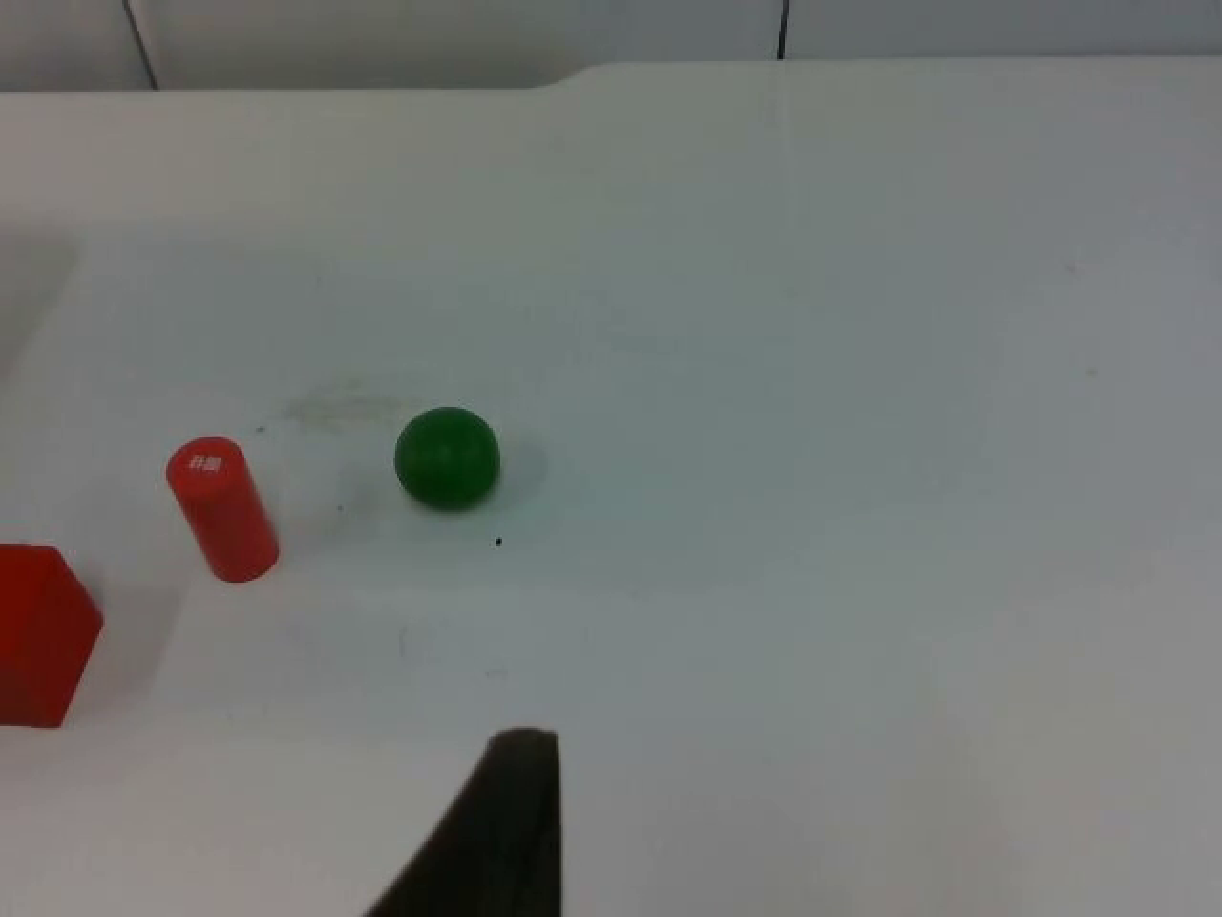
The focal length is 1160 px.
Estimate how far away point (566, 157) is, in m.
0.67
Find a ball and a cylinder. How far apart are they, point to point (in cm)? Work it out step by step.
Ball: pixel (449, 457), depth ≈ 47.3 cm
Cylinder: pixel (226, 509), depth ≈ 43.9 cm
Offset across the image ≈ 8.1 cm
Depth offset = 47.3 − 43.9 = 3.4 cm
Straight-line distance = √(offset across the image² + depth offset²) = √(8.1² + 3.4²) = 8.8 cm
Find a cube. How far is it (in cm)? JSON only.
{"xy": [39, 635], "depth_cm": 41.5}
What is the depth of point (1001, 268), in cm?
59.8
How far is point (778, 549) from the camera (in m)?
0.48
